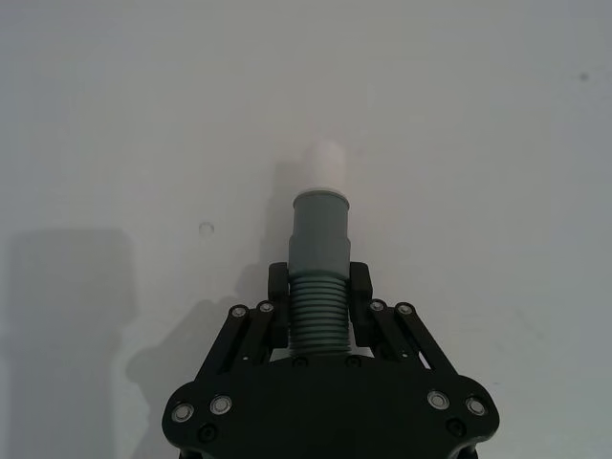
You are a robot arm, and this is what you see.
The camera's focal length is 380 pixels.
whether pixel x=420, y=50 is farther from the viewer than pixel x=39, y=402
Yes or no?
Yes
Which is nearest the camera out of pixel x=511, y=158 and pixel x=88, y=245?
pixel x=88, y=245
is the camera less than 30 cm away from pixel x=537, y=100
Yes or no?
Yes
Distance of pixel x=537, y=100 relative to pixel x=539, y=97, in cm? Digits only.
0.4
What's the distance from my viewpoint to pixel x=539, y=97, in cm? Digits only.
23.4
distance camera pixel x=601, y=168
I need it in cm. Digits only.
21.9
